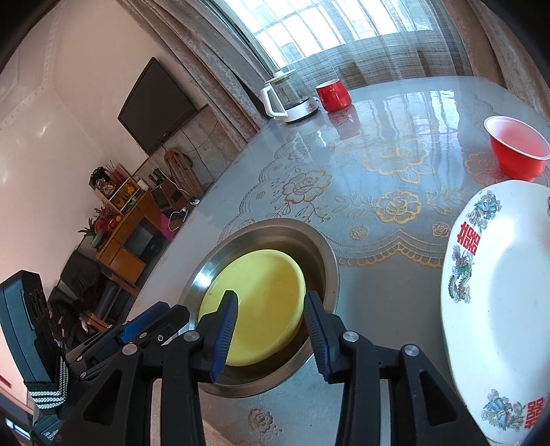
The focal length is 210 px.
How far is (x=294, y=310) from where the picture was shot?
0.150 meters

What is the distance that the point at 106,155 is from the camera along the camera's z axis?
2202mm

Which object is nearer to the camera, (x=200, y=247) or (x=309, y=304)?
(x=309, y=304)

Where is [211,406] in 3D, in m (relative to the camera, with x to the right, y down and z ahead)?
(-0.063, 0.177, 0.166)

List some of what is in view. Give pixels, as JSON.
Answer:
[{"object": "red bowl", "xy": [519, 151]}, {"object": "white patterned plate", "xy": [498, 309]}]

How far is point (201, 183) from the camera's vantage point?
184.7cm

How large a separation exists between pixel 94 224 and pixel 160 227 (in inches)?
39.53

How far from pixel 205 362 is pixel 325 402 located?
12.1 centimetres

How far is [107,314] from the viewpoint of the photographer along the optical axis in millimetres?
1923

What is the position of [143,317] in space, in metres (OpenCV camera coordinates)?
(-0.118, 0.072, 0.160)

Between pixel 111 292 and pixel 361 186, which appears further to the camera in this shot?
pixel 111 292

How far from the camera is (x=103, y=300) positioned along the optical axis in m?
1.907

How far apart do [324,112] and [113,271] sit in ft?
8.801

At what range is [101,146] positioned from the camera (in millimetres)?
2062

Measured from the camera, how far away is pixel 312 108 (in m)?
0.575

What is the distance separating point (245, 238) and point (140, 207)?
2724mm

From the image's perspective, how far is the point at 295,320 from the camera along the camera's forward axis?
14.6cm

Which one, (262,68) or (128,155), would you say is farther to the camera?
(128,155)
